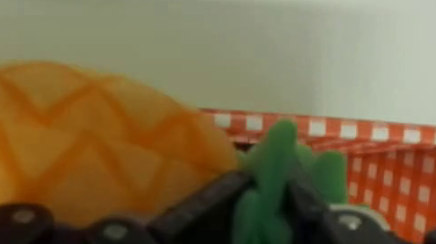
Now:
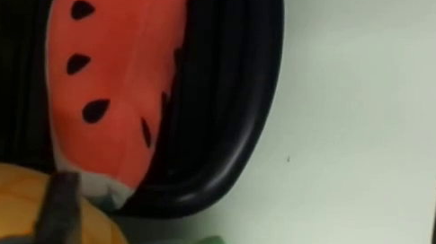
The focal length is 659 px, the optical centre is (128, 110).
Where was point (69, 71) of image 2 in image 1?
out of view
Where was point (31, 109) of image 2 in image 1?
out of view
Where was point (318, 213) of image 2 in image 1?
out of view
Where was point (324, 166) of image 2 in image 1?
out of view
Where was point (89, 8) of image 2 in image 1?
out of view
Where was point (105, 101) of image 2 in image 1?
out of view
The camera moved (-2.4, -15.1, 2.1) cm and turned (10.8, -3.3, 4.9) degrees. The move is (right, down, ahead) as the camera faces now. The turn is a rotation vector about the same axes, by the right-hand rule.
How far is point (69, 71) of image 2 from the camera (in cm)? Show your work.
Same point in image 1: out of view, so can't triangulate
Depth by eye ≈ 25.0 cm
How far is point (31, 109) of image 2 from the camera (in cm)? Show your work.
Same point in image 1: out of view, so can't triangulate
Depth by eye ≈ 30.0 cm
